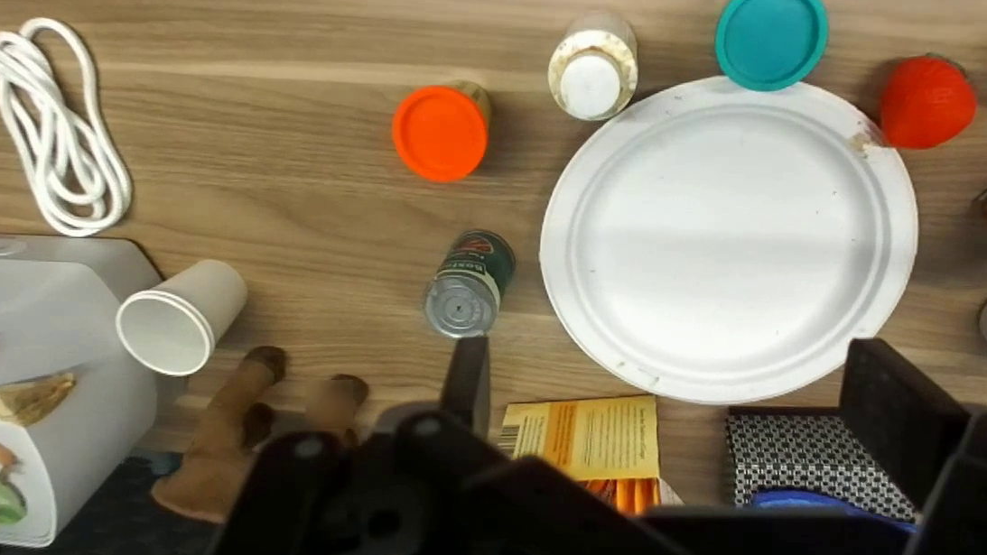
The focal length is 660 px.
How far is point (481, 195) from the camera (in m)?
0.426
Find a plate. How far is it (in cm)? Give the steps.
Location: (731, 227)
Opposite edges: (543, 226), (914, 256)
Apparent size = sqrt((914 - 543)**2 + (256 - 226)**2) = 372 px
Real size ~ 21.8 cm
Depth = focal length * real size / apparent size = 660 * 21.8 / 372 = 38.7 cm
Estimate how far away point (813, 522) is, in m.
0.094
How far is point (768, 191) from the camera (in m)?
0.398
